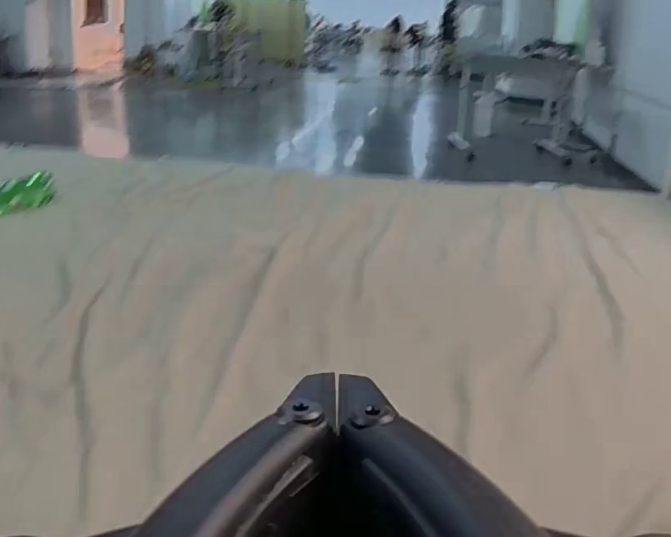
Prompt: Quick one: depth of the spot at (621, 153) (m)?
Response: roughly 2.94 meters

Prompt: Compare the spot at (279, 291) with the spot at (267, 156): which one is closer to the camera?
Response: the spot at (279, 291)

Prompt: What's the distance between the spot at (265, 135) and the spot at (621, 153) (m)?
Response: roughly 2.72 meters

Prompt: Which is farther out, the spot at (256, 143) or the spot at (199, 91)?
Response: the spot at (199, 91)

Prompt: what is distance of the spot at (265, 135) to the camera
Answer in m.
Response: roughly 3.48 meters

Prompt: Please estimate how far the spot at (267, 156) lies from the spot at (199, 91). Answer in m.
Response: roughly 2.71 meters

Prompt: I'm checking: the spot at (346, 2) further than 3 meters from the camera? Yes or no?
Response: yes

